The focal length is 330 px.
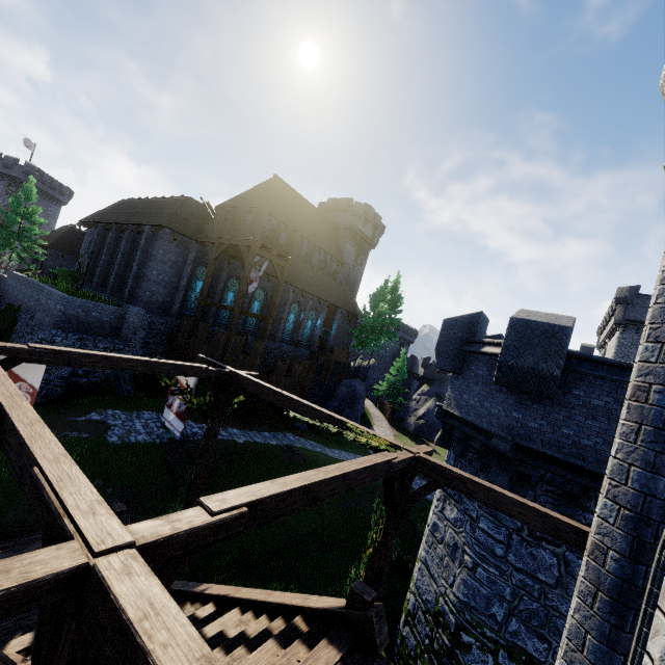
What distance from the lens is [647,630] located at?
127 inches

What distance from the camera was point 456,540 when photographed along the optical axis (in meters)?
9.90

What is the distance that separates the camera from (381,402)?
52.3 m

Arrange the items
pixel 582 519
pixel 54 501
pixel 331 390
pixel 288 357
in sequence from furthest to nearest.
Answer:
pixel 331 390 → pixel 288 357 → pixel 582 519 → pixel 54 501

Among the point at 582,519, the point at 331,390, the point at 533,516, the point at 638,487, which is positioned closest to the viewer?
the point at 638,487

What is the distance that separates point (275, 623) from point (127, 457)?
446 inches

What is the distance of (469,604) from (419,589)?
97.1 inches

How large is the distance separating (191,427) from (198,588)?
1144cm

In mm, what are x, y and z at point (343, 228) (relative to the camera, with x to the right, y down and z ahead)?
(1464, -14015, 44625)

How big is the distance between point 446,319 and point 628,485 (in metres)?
8.41

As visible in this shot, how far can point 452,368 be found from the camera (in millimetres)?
11453

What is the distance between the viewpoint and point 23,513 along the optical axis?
10523 millimetres

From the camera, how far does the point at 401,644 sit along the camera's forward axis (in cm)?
1098

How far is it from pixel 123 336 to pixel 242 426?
9.45 metres

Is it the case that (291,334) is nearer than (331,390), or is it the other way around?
(291,334)

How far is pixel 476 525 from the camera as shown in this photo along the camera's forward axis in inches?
367

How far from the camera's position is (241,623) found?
5.97m

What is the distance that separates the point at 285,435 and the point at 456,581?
16090 millimetres

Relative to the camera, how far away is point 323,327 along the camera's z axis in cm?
3891

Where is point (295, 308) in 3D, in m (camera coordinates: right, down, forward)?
(-3.84, -2.55, 34.66)

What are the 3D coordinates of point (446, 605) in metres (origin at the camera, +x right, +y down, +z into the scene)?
(3.27, 7.84, 9.55)

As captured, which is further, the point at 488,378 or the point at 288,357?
the point at 288,357

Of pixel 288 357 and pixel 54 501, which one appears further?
pixel 288 357
